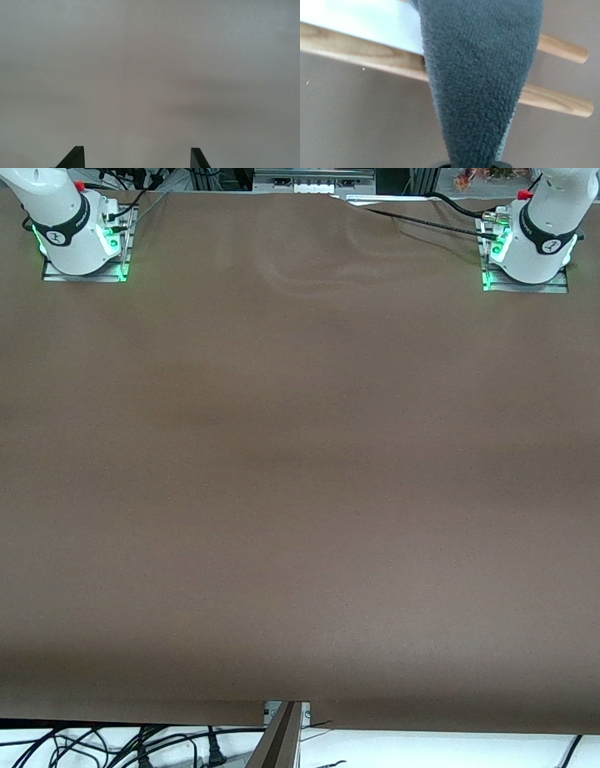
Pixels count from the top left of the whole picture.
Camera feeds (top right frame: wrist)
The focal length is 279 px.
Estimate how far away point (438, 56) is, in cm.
11.5
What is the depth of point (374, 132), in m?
0.284
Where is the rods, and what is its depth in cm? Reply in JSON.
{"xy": [326, 41], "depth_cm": 13.9}
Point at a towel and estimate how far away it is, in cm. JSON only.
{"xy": [476, 48], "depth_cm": 12.0}
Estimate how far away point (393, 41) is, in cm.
27.2
